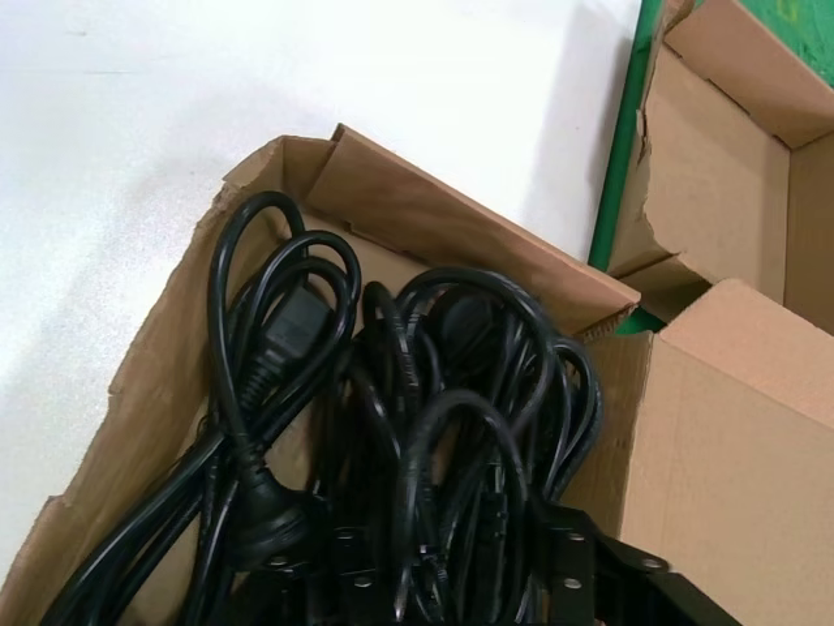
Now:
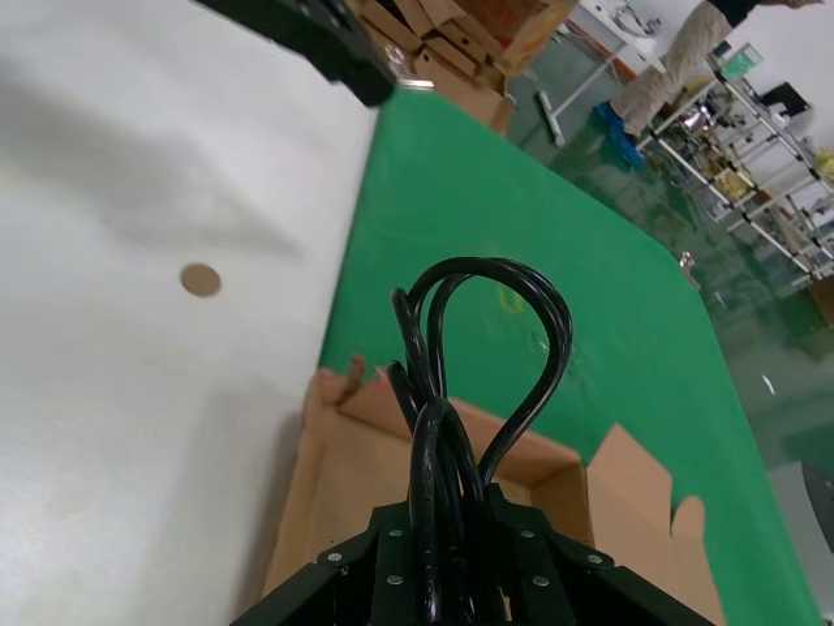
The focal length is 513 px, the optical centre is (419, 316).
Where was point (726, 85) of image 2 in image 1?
out of view
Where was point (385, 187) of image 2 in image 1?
out of view
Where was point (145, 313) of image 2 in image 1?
out of view
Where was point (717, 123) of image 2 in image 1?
out of view
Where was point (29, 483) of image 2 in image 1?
[487, 21]
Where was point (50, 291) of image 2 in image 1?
out of view
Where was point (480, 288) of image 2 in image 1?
out of view
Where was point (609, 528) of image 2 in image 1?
out of view
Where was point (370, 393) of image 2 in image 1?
[699, 17]
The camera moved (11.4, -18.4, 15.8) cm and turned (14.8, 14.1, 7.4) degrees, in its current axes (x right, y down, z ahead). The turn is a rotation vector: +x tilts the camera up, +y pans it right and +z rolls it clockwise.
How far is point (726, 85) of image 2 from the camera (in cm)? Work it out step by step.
Match in image 1: out of view, so can't triangulate
Depth by eye ≈ 354.5 cm
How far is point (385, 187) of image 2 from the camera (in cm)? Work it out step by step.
Match in image 1: out of view, so can't triangulate
Depth by eye ≈ 49.7 cm
